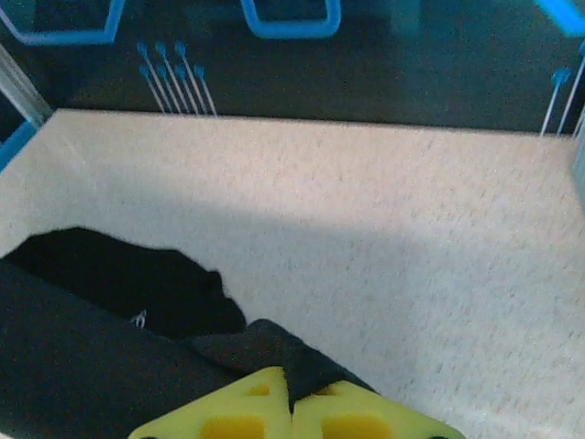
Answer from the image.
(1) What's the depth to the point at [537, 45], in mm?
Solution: Depth: 489 mm.
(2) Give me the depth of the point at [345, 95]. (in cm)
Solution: It's 62.8 cm away.
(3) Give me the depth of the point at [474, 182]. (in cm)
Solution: The point at [474, 182] sits about 54.4 cm away.
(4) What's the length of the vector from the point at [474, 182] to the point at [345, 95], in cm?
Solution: Straight line: 21.8 cm.
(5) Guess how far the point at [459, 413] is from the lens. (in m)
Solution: The camera is 0.387 m from the point at [459, 413].
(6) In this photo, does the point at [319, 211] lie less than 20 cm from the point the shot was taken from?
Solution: nope
